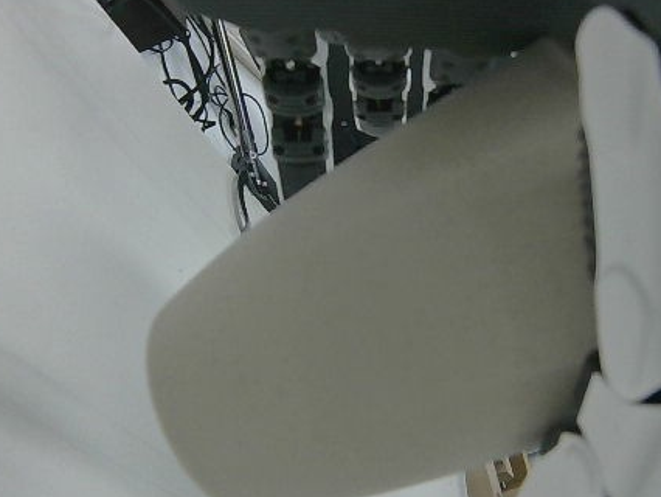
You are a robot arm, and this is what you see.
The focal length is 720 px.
In this image, the depth of the spot at (50, 432) is roughly 421 mm.
Between the spot at (301, 27) and the spot at (92, 432), the one closer to the camera is the spot at (301, 27).
Relative to the spot at (621, 243), the spot at (388, 216) is further back by 28 mm.
